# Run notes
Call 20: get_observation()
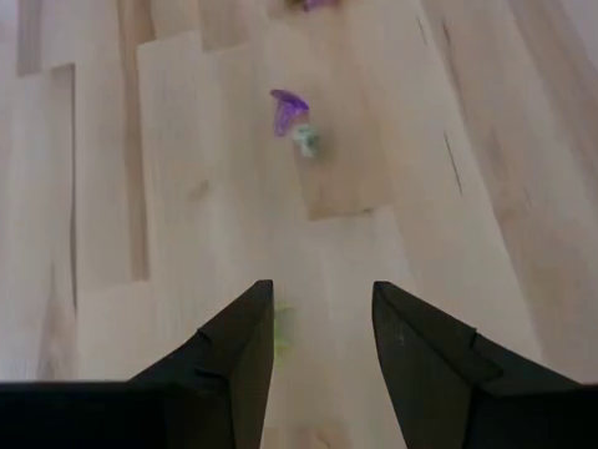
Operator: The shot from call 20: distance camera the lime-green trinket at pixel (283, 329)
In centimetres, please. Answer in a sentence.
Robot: The camera is 19.4 cm from the lime-green trinket at pixel (283, 329).
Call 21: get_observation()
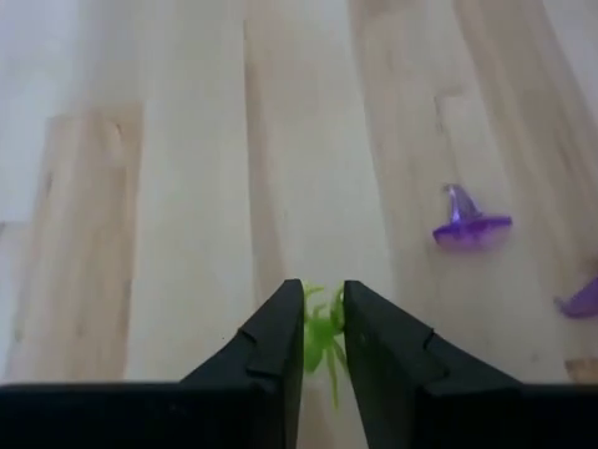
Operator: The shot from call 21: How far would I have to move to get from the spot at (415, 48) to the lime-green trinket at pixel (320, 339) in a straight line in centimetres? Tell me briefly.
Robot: About 12.0 cm apart.
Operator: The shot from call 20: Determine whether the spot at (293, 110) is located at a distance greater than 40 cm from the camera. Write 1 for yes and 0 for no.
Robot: 0
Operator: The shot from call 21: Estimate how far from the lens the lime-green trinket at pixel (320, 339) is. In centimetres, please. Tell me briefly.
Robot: Looks like 12.5 cm.
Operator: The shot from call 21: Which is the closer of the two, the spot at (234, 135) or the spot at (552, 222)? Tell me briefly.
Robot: The spot at (552, 222) is in front.
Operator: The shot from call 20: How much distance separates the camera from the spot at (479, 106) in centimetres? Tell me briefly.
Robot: The depth is 21.4 cm.
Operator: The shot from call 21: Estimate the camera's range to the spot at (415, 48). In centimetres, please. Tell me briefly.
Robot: Its depth is about 16.4 cm.
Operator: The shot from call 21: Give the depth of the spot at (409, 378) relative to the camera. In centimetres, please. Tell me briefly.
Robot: Around 6.2 cm.
